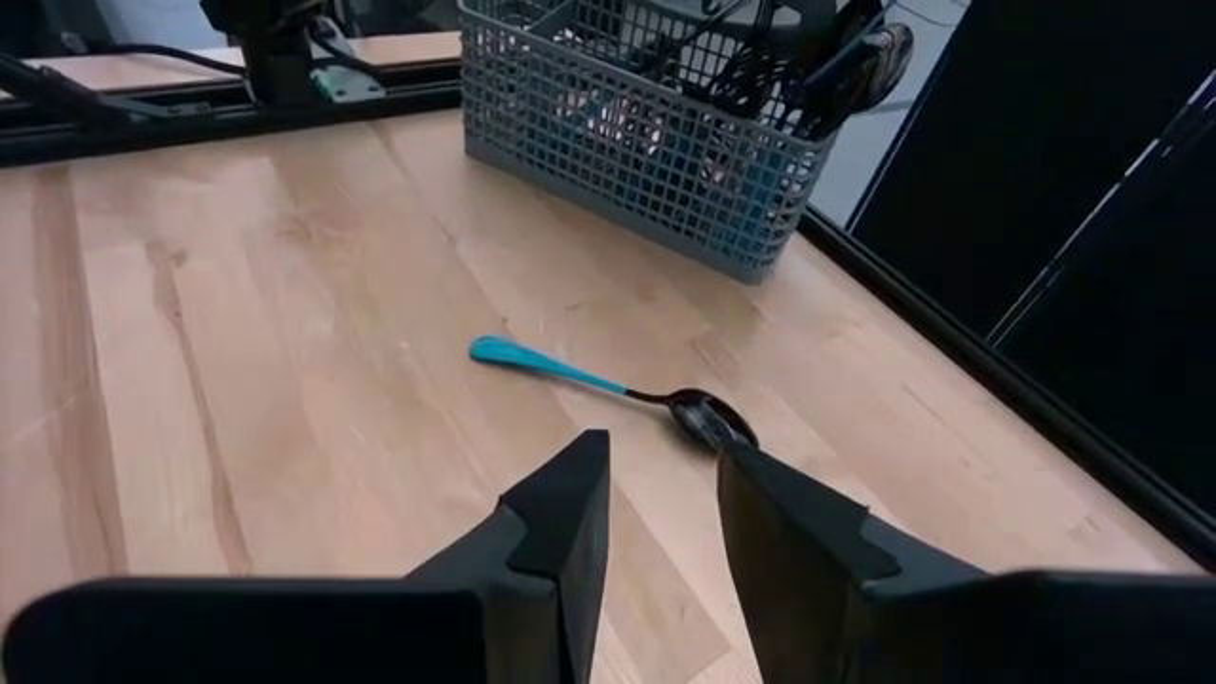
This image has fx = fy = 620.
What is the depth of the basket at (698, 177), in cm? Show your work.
Real size ≈ 30.7 cm
Edge pixels: (462, 32), (808, 193)
Size in pixels = √((808 - 462)² + (193 - 32)²) = 382 px
Depth = focal length · real size / size in pixels = 620 · 30.7 / 382 = 49.8 cm
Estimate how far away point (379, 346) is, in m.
0.40
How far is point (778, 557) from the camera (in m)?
0.08
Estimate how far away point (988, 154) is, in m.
1.35
